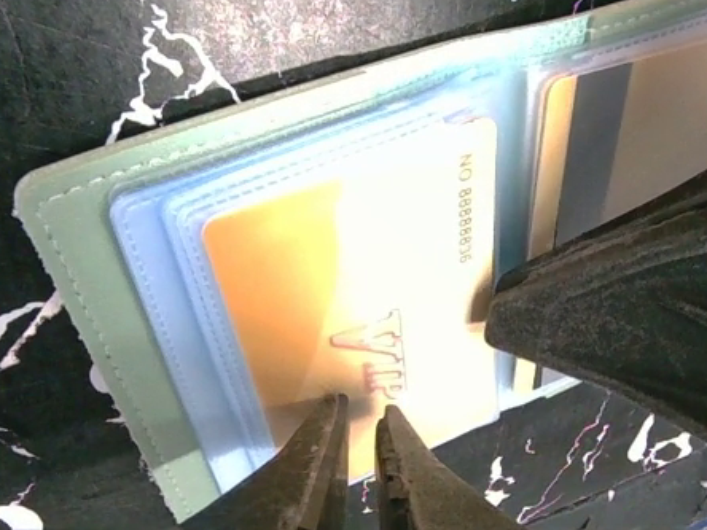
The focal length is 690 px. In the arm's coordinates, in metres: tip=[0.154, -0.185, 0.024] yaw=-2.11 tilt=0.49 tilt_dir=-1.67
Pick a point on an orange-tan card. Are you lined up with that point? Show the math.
Orange-tan card: at (343, 290)
Going straight down, the gripper lands at: (350, 398)
Error right in the picture ≈ -0.001 m
Error up in the picture ≈ 0.029 m
Picture right, in the arm's axes = (cos(yaw), sin(yaw)) = (cos(-2.11), sin(-2.11)) = (-0.513, -0.858)
Picture up, in the arm's axes = (-sin(yaw), cos(yaw)) = (0.858, -0.513)
Move = error right × picture right + error up × picture up = -0.001 × (-0.513, -0.858) + 0.029 × (0.858, -0.513) = (0.025, -0.014) m
Goal = tip + move = (0.154, -0.185) + (0.025, -0.014) = (0.179, -0.199) m
Length of the move = √(0.025² + (-0.014)²) = 0.029 m
Lined up (within 0.02 m)? 0.029 ≥ 0.02, so no
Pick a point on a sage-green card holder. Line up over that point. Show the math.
Sage-green card holder: at (64, 242)
Going straight down, the gripper lands at: (350, 398)
Error right in the picture ≈ -0.047 m
Error up in the picture ≈ 0.049 m
Picture right, in the arm's axes = (cos(yaw), sin(yaw)) = (cos(-2.11), sin(-2.11)) = (-0.513, -0.858)
Picture up, in the arm's axes = (-sin(yaw), cos(yaw)) = (0.858, -0.513)
Move = error right × picture right + error up × picture up = -0.047 × (-0.513, -0.858) + 0.049 × (0.858, -0.513) = (0.066, 0.015) m
Goal = tip + move = (0.154, -0.185) + (0.066, 0.015) = (0.220, -0.170) m
Length of the move = √(0.066² + 0.015²) = 0.068 m
Lined up to begin with (within 0.02 m)? 0.068 ≥ 0.02, so no
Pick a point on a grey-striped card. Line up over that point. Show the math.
Grey-striped card: at (647, 115)
Going straight down, the gripper lands at: (350, 398)
Error right in the picture ≈ 0.071 m
Error up in the picture ≈ 0.052 m
Picture right, in the arm's axes = (cos(yaw), sin(yaw)) = (cos(-2.11), sin(-2.11)) = (-0.513, -0.858)
Picture up, in the arm's axes = (-sin(yaw), cos(yaw)) = (0.858, -0.513)
Move = error right × picture right + error up × picture up = 0.071 × (-0.513, -0.858) + 0.052 × (0.858, -0.513) = (0.008, -0.088) m
Goal = tip + move = (0.154, -0.185) + (0.008, -0.088) = (0.162, -0.273) m
Length of the move = √(0.008² + (-0.088)²) = 0.088 m
Lined up to begin with (within 0.02 m)? 0.088 ≥ 0.02, so no
